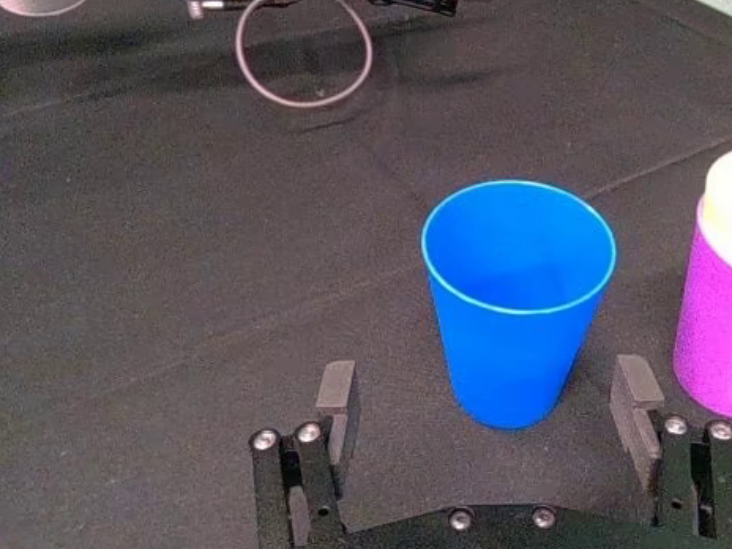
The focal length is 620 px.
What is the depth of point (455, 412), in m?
0.248
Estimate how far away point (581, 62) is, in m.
0.471
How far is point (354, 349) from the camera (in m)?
0.272
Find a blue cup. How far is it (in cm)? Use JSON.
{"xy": [519, 254], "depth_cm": 24.5}
